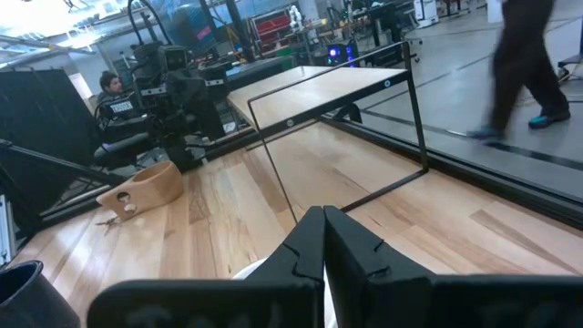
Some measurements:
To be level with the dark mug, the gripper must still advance 4.9 inches.
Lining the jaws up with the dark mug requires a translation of 10.5 inches to the left and 7.1 inches down.
